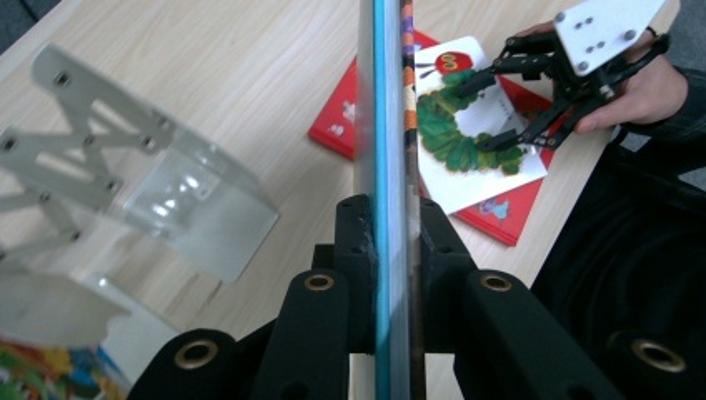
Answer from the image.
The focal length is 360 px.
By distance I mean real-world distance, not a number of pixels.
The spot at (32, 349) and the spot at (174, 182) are 172 millimeters apart.
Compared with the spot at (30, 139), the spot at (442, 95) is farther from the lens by 158 millimeters.
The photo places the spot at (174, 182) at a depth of 367 millimeters.
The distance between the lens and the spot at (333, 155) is 388 millimeters.
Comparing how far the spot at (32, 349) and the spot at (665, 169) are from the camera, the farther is the spot at (665, 169).
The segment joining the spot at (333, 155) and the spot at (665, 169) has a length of 466 millimeters.
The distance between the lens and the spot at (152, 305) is 343 millimeters.
